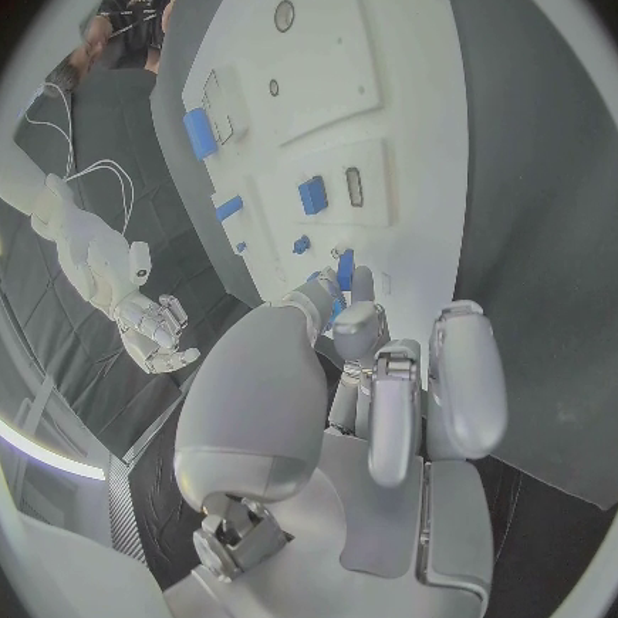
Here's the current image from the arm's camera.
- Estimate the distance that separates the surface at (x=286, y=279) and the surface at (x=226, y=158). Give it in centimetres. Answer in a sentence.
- Measured in 3D, the distance from the surface at (x=286, y=279) to the surface at (x=226, y=158) is 17.9 centimetres.
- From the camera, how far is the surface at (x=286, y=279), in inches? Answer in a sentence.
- In camera coordinates, the surface at (x=286, y=279) has a depth of 12.3 inches.
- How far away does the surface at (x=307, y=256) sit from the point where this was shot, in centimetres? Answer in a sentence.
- Relative to the camera, the surface at (x=307, y=256) sits at a depth of 23.8 centimetres.
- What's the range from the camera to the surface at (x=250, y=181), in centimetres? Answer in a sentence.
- The surface at (x=250, y=181) has a depth from the camera of 22.9 centimetres.
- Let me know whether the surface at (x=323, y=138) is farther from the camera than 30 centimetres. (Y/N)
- N
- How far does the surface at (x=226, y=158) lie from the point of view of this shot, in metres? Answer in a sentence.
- The z-distance from the camera to the surface at (x=226, y=158) is 0.246 metres.
